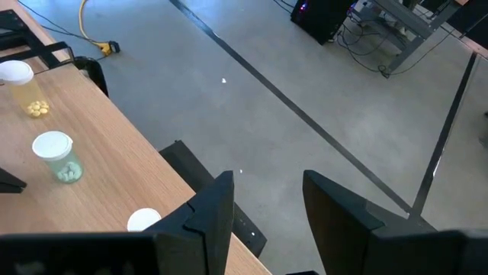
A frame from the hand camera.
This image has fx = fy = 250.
Q1. If an object at the centre and the white cap located at (53, 142) were listed from left to right, would the white cap located at (53, 142) be listed before or after the centre object?
(A) after
(B) before
A1. (B)

Q2. If the image were cropped to keep only x < width / 2, would the yellow bottle located at (16, 69) be cut out?
(A) no
(B) yes
A2. (A)

